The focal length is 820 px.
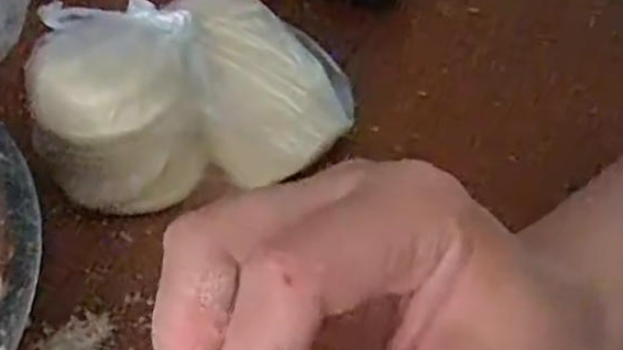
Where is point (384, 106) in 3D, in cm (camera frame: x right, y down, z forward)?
(5.3, -5.1, 61.4)

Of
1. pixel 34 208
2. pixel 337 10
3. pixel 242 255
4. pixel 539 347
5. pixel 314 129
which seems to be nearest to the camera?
pixel 242 255

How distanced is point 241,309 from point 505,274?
0.069m

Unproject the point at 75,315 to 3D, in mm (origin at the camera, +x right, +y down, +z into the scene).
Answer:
(-99, 59, 338)

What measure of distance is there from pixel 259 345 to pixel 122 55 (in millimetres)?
237

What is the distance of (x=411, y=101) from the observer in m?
0.612

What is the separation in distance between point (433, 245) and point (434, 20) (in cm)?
41.1

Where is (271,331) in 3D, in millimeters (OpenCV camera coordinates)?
(-8, 31, 163)

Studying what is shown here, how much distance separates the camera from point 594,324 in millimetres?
231

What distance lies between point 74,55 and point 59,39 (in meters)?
0.017

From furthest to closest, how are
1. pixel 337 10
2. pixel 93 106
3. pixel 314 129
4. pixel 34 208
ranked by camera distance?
pixel 337 10
pixel 314 129
pixel 93 106
pixel 34 208

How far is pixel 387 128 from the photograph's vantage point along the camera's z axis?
62.0 centimetres

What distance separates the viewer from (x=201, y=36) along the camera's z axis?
39.7 cm

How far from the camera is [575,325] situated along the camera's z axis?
0.733 ft

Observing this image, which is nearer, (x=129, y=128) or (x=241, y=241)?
(x=241, y=241)

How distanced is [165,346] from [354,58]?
1.463 ft

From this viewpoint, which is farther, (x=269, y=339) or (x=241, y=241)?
(x=241, y=241)

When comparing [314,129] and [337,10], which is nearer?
[314,129]

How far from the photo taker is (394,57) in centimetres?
59.6

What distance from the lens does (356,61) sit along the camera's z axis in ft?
1.970

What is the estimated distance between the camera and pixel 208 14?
0.409m

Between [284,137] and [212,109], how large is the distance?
37 millimetres

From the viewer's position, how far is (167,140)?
36.7cm
